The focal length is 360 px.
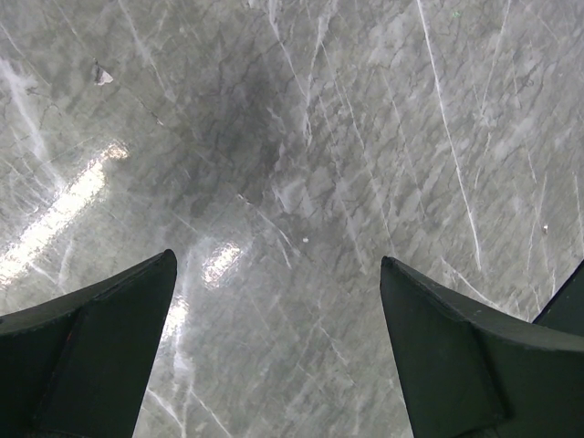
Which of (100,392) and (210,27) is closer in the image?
(100,392)

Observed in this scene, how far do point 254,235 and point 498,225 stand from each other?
0.223 m

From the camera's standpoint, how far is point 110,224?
21.2 cm

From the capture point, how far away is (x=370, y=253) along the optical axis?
0.908ft

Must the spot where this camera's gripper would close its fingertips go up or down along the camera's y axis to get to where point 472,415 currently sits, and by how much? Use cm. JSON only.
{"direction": "down", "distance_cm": 2.3}

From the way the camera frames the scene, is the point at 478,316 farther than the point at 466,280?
No

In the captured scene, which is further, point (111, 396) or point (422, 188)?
point (422, 188)

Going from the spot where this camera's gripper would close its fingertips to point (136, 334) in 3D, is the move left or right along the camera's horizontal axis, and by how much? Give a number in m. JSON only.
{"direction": "left", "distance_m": 0.043}

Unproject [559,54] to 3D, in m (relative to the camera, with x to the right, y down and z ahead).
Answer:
(0.226, -0.141, 0.298)

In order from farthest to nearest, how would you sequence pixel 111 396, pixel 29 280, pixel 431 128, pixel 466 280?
1. pixel 466 280
2. pixel 431 128
3. pixel 29 280
4. pixel 111 396

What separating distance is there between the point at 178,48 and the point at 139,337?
0.164 m

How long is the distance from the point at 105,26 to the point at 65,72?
0.033 meters

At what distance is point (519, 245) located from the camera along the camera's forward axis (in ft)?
1.081

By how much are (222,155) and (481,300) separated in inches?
10.58

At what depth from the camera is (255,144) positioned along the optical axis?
230mm

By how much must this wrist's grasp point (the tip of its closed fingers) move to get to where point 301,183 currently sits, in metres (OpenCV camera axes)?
(0.013, -0.043, 0.097)

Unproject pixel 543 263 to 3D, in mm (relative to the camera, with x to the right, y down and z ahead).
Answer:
(248, 41, 346)

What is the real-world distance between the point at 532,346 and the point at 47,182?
0.227m

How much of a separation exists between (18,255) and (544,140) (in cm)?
40.5

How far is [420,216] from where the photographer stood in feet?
0.935

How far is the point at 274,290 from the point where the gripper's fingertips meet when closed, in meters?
0.112

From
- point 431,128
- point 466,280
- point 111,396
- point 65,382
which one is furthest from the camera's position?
point 466,280

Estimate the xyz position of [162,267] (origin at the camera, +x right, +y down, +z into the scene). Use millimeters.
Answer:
(-48, 17, 134)

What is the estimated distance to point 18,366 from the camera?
65 millimetres

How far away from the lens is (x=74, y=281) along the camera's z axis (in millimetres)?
212

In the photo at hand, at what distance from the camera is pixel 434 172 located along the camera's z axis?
0.921ft

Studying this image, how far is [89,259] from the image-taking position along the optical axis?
0.695 ft
